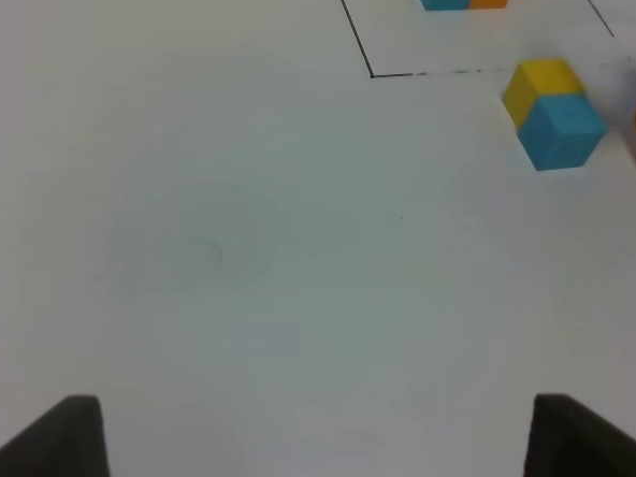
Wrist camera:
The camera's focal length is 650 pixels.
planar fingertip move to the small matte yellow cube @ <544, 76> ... Right 177 mm and up 8 mm.
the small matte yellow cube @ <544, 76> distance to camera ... 491 mm.
